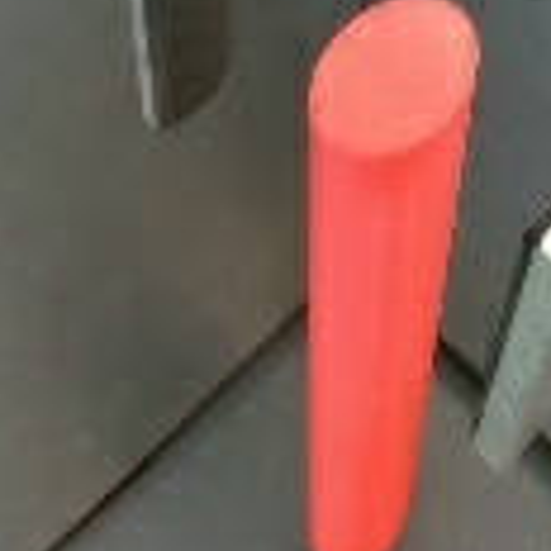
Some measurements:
Query: Of the two, the point at (368,292) and the point at (73,182), which is closest to the camera? Format: JSON
Result: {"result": "point at (368,292)"}
Query: what's the gap in depth from the point at (382,258) to the point at (296,529)
Report lengths in inches. Format: JSON
Result: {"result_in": 4.1}
Query: Which is closer: the point at (344,83), the point at (111,282)? Format: JSON
Result: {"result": "point at (344,83)"}
Query: Where along the depth axis is the point at (330,102), counting from the camera? Report lengths in inches. Format: JSON
Result: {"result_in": 7.0}
